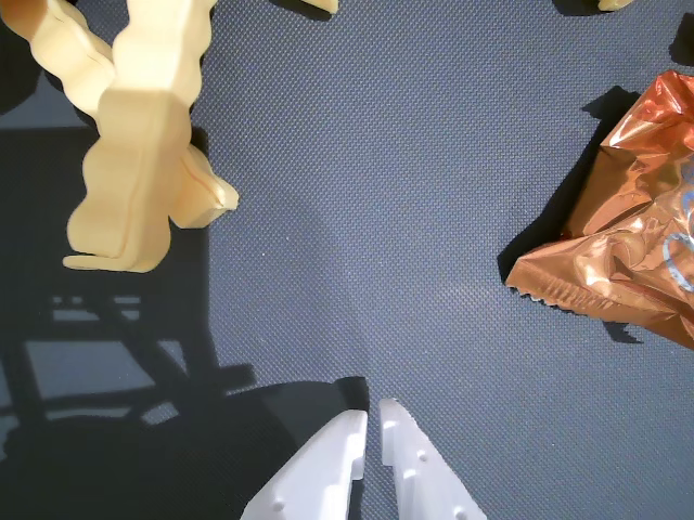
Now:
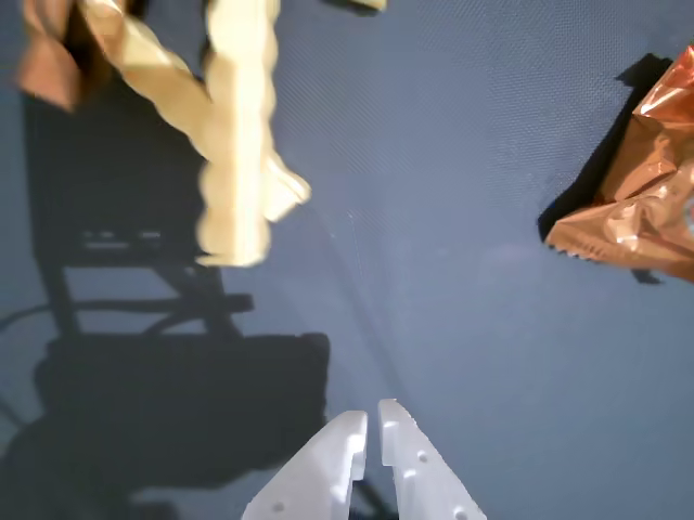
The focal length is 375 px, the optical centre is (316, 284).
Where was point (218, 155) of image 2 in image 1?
[111, 130]
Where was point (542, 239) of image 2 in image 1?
[503, 280]
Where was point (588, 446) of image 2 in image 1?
out of view
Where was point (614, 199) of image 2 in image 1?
[582, 234]
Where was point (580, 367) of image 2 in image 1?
[549, 437]
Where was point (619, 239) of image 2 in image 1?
[589, 281]
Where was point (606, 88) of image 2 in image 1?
[572, 118]
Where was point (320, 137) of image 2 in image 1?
[258, 142]
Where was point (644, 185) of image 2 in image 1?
[616, 218]
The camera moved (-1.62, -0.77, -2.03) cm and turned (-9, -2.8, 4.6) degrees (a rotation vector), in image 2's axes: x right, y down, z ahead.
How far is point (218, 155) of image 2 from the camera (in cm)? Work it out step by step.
Same point in image 1: (111, 130)
Lens distortion: small
With the camera's turn undone = (111, 130) rotated by (9, 2.8, -4.6) degrees = (105, 79)
Parallax in x = 105 - 218 = -113 px
Pixels from centre = 105 - 316 = -211 px
Depth = (focal length * move right - pixels from centre * move ahead) / parallax = (375 * (-1.62) - (-211) * (-2.03)) / (-113) = (-607.5 - 428.33) / (-113) = -1035.83 / (-113) = 9.2 cm
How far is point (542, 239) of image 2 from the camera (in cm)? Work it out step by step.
Same point in image 1: (503, 280)
Lens distortion: small
With the camera's turn undone = (503, 280) rotated by (9, 2.8, -4.6) degrees = (527, 203)
Parallax in y = 203 - 239 = -36 px
Pixels from centre = 203 - 284 = -81 px
Depth = (focal length * move down - pixels from centre * move ahead) / parallax = (375 * (-0.77) - (-81) * (-2.03)) / (-36) = (-288.75 - 164.43) / (-36) = -453.18 / (-36) = 12.6 cm
